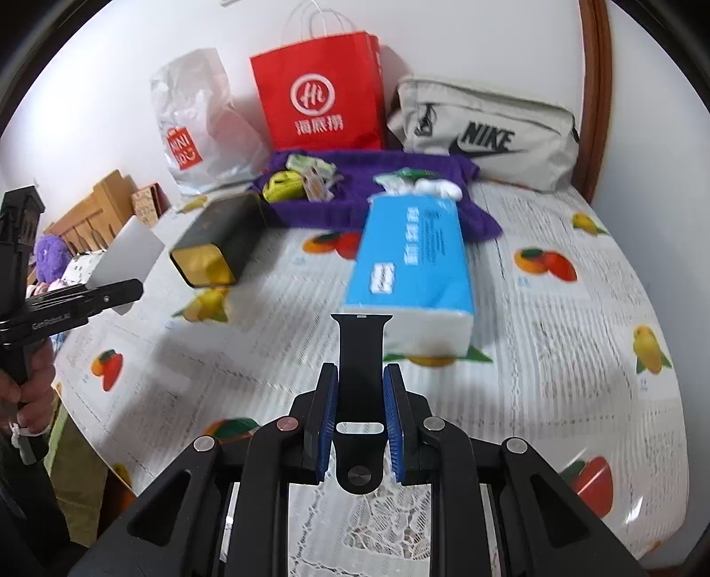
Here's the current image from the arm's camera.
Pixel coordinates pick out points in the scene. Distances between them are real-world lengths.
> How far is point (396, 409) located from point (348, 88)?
about 51.3 cm
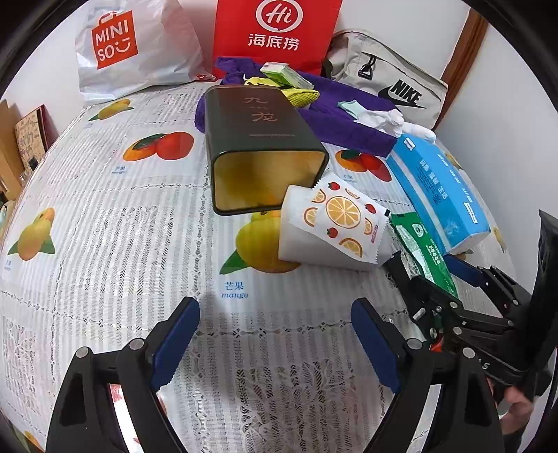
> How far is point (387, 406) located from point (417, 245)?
about 15.5 cm
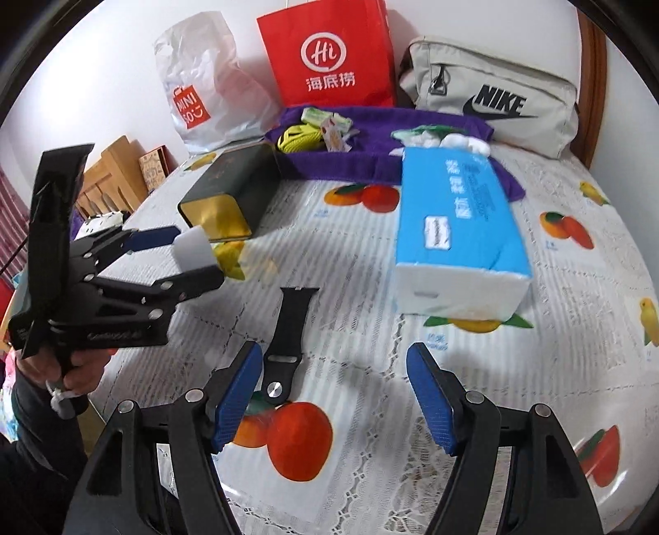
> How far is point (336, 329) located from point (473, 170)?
about 17.2 cm
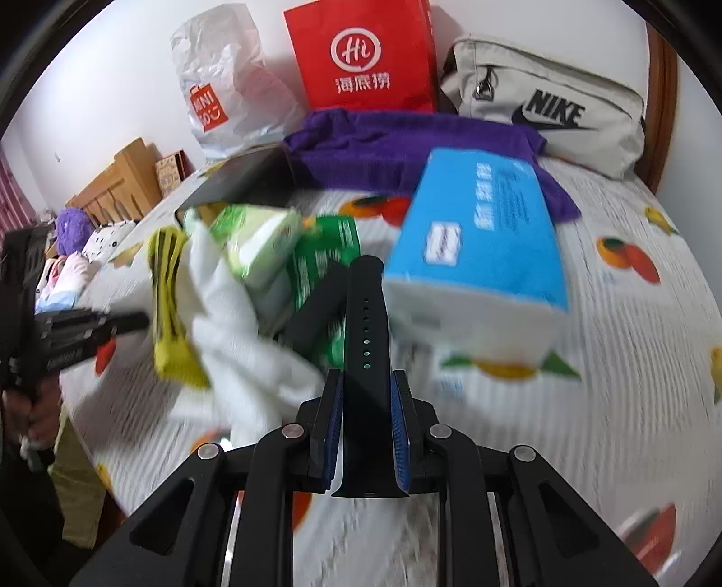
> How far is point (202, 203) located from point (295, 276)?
about 12.3 cm
